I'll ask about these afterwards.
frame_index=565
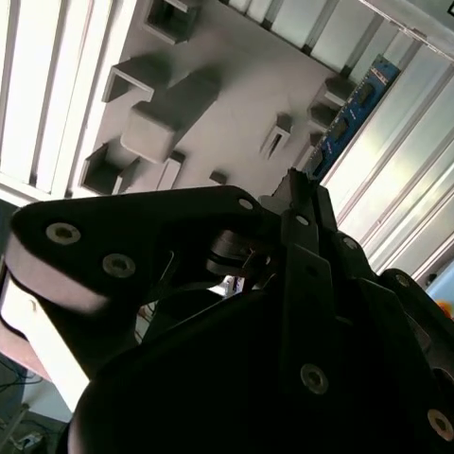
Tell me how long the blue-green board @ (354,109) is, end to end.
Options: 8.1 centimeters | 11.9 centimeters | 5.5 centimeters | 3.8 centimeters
5.5 centimeters
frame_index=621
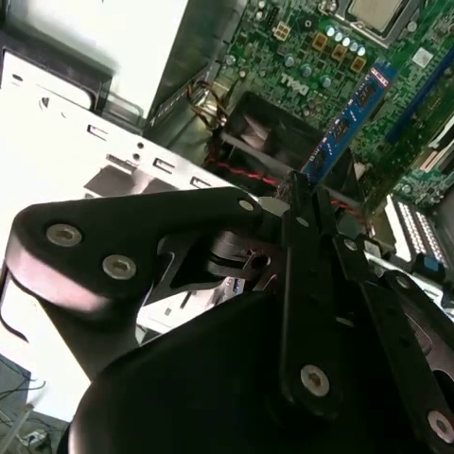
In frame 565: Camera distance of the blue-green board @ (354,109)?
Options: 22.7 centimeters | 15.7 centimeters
15.7 centimeters
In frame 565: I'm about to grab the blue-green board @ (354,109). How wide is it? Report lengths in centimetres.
1.1 centimeters
